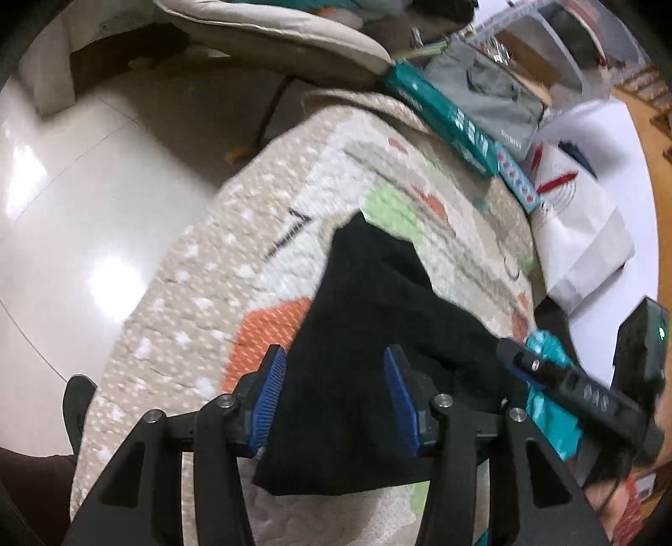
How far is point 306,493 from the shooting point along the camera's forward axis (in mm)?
129

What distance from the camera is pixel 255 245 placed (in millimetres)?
205

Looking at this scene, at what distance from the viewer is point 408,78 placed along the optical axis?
0.394 meters

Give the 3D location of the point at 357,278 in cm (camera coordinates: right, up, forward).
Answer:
(1.9, 0.4, 21.7)

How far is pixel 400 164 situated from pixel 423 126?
181mm

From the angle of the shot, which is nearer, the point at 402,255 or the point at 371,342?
the point at 371,342

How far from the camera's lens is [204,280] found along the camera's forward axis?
0.596ft

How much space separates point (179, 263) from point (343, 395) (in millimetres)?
170

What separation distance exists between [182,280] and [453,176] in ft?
1.852

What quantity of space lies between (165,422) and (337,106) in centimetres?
48.3

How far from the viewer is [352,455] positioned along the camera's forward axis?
0.150 metres

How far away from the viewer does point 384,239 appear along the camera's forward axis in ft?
0.821

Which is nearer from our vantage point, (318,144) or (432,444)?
(432,444)

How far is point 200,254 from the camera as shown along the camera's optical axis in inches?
7.72

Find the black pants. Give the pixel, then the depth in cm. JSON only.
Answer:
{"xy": [368, 335], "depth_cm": 20.0}

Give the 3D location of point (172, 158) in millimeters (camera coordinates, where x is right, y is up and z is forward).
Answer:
(-424, 325, 522)

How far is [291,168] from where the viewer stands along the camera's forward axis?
26.5cm

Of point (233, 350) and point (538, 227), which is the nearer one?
point (233, 350)

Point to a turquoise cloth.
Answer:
(545, 404)

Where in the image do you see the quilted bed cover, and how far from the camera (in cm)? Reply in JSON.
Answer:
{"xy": [201, 302], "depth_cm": 17.1}
